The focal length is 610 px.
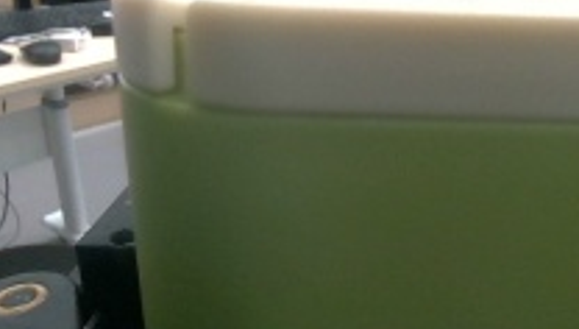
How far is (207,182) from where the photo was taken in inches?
2.24

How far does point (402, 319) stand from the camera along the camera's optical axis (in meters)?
0.060

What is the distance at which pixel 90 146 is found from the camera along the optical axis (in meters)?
2.471

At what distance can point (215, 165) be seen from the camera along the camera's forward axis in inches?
2.21

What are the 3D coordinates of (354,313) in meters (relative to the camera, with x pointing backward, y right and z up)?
(-0.060, 0.007, -0.015)

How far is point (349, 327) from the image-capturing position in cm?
6.1

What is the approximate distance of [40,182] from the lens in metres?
2.271

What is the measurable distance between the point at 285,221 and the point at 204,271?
1.0 cm

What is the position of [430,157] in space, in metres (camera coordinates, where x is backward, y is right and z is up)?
(-0.053, 0.013, 0.001)

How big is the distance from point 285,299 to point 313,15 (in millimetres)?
28

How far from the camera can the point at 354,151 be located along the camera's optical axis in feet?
0.175

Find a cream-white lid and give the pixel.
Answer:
(491, 59)

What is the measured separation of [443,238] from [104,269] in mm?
49

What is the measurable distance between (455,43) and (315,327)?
31 millimetres

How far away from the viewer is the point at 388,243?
0.057 meters
